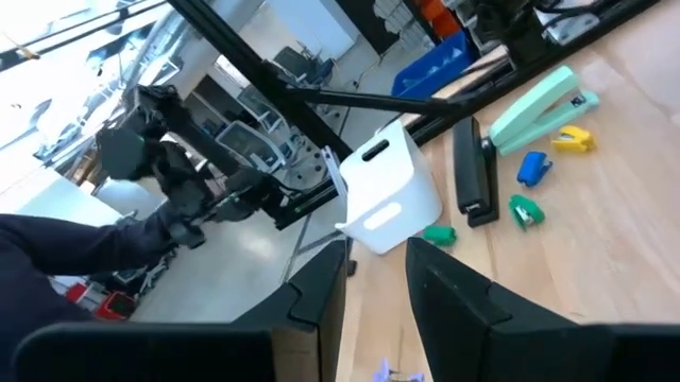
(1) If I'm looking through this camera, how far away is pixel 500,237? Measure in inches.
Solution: 14.6
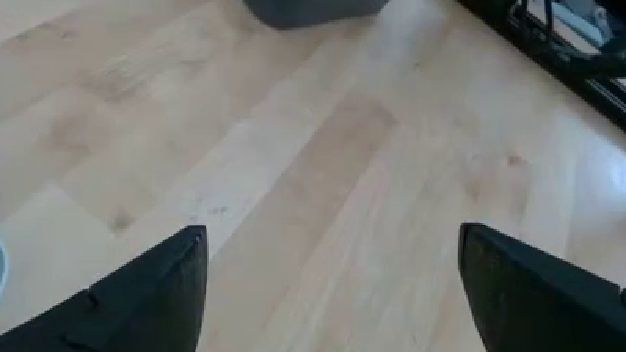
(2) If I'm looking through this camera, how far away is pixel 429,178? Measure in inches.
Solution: 16.7
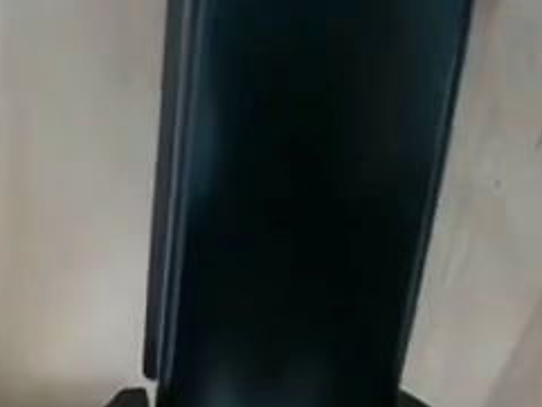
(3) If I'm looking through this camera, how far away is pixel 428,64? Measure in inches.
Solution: 3.2
